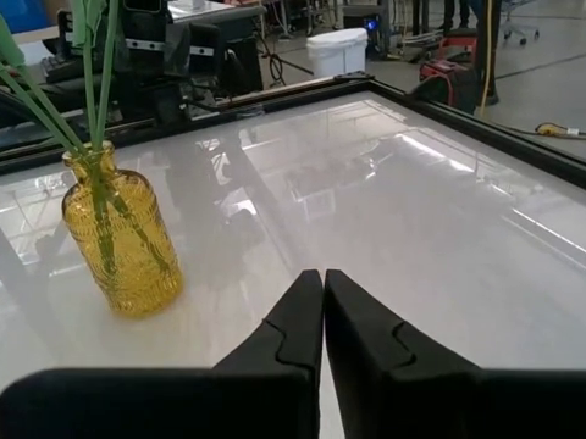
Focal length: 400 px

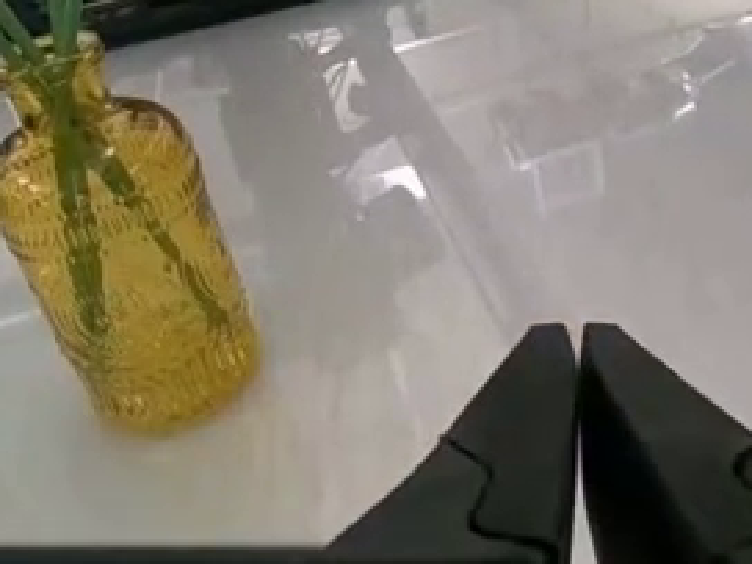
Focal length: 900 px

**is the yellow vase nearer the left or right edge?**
left

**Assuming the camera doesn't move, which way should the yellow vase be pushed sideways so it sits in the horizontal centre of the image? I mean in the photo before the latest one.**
right

